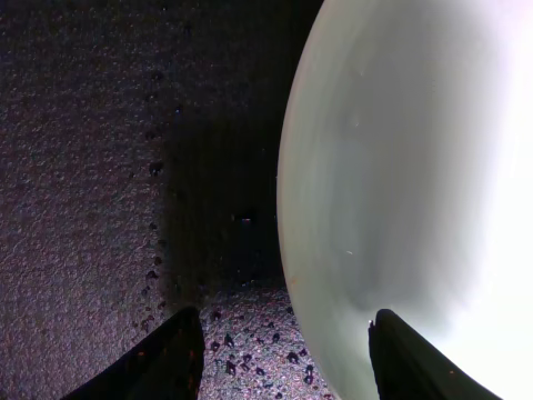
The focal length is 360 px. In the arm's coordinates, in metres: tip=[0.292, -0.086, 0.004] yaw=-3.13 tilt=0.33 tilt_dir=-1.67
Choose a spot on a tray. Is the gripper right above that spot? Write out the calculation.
Tray: at (63, 167)
Going straight down, the gripper lands at: (282, 310)
Offset right in the image ≈ -0.061 m
Offset up in the image ≈ 0.042 m
Image right, in the arm's axes = (cos(yaw), sin(yaw)) = (cos(-3.13), sin(-3.13)) = (-1.000, -0.012)
Image up, in the arm's axes = (-sin(yaw), cos(yaw)) = (0.012, -1.000)
Move = offset right · image right + offset up · image up = -0.061 · (-1.000, -0.012) + 0.042 · (0.012, -1.000) = (0.062, -0.041) m
Goal = tip + move = (0.292, -0.086) + (0.062, -0.041) = (0.354, -0.127) m
Length of the move = √(0.062² + (-0.041)²) = 0.074 m
Lined up (within 0.02 m)? 0.074 ≥ 0.02, so no
